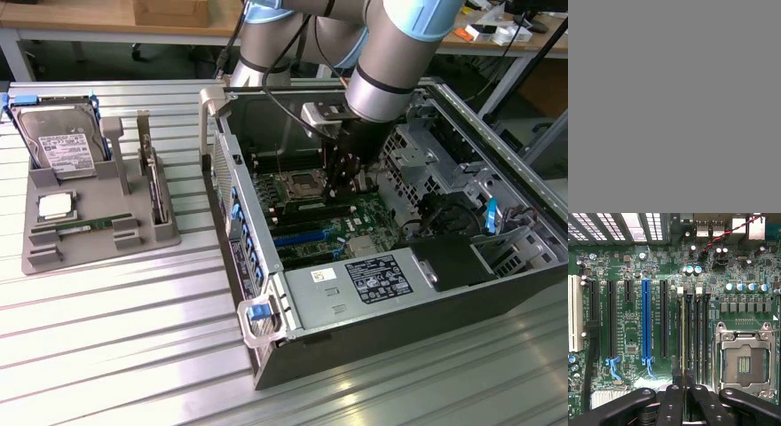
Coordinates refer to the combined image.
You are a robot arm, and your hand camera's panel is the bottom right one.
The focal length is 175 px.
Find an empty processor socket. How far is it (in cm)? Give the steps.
Position in the image: (745, 359)
Opposite edges: (714, 359), (775, 360)
Size in pixels = √((775 − 714)² + (360 − 359)²) = 61 px
Actual size ≈ 7.4 cm
Distance = focal length × actual size / size in pixels = 175 × 7.4 / 61 = 21.2 cm
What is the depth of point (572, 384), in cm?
21.0
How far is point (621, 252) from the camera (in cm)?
20.6
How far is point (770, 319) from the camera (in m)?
0.21
